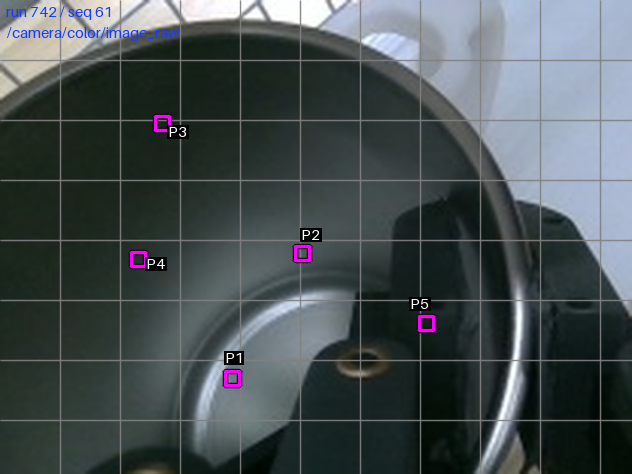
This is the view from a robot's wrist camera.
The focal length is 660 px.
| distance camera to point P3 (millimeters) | 138 |
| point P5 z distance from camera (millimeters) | 78 |
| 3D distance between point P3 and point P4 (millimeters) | 37 |
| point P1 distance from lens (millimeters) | 174 |
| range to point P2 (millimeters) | 171 |
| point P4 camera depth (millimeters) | 160 |
